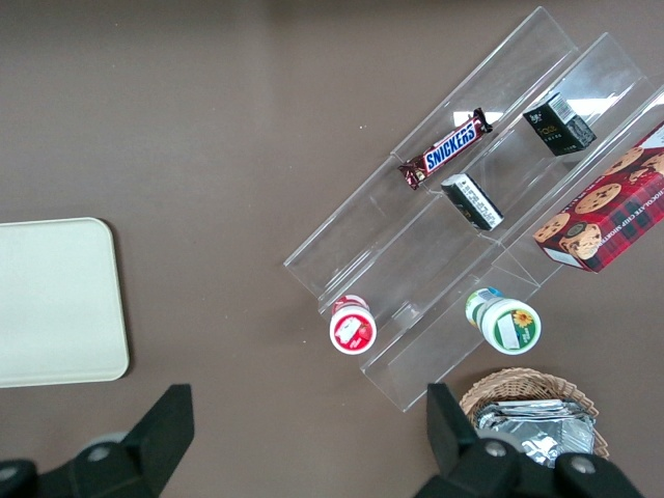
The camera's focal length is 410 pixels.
Operator: Please tell me the depth of the spot at pixel (x=274, y=112) as seen from the camera. Roughly is fine.
Robot: About 605 mm.
Operator: how far away is the spot at pixel (x=466, y=380) from the camera in this shot
Roughly is fine.
Robot: About 647 mm.
Operator: Please report the distance between the lens and the spot at pixel (x=292, y=70). Roughly is fine.
Robot: About 599 mm.
Operator: How much distance separates the camera from the spot at pixel (x=303, y=18)? Roughly is fine.
Robot: About 590 mm.
Operator: does the camera sit more than 1000 mm from the spot at pixel (x=516, y=205)
Robot: No.
Operator: Compute the depth of the spot at pixel (x=490, y=84) in camera coordinates. Roughly is fine.
Robot: About 593 mm.
Operator: How far back from the lens is the spot at pixel (x=557, y=347)? Roughly is fine.
Robot: About 632 mm.
